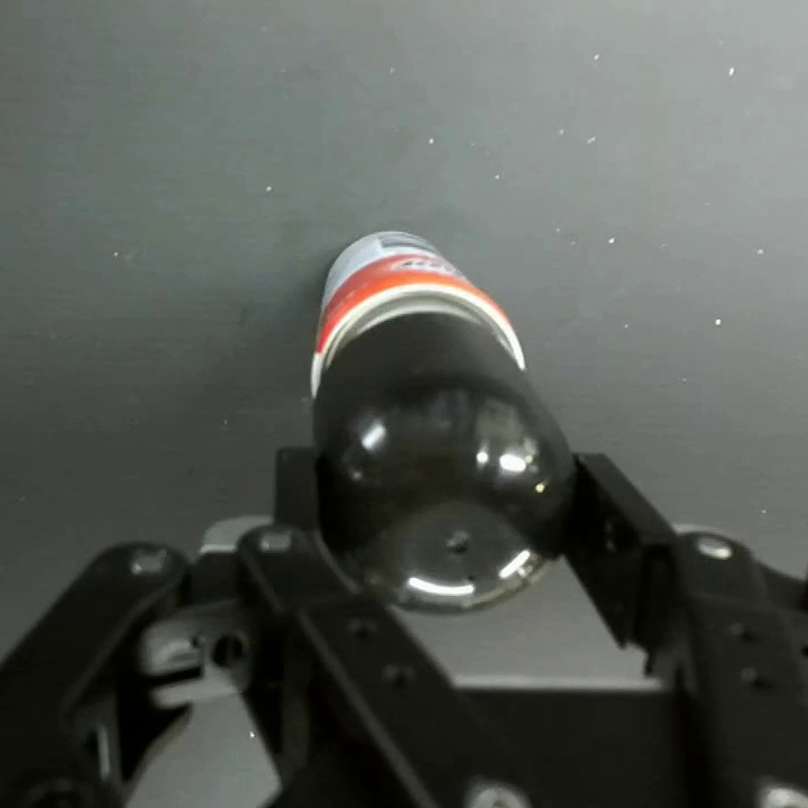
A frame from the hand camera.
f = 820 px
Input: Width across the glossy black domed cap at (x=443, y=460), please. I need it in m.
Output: about 0.048m
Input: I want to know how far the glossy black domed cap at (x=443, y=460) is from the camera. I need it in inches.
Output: about 5.8in
